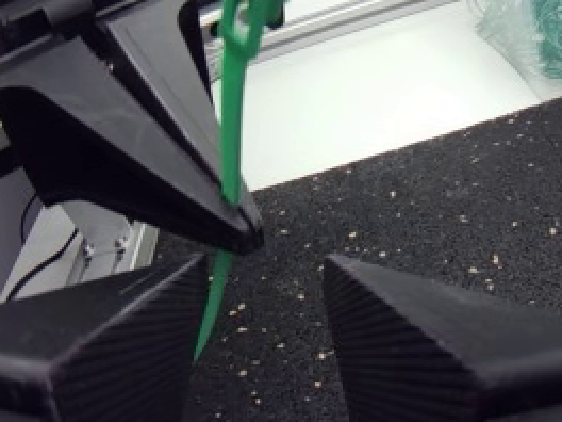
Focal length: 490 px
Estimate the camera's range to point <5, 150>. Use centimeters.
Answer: I'd say 14.0 centimeters.
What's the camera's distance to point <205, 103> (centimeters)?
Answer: Close to 11.9 centimeters.
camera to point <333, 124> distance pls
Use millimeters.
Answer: Looks like 547 millimeters.
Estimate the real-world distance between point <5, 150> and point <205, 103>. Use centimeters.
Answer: Best guess: 7.5 centimeters.
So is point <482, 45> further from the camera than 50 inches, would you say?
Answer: Nope.
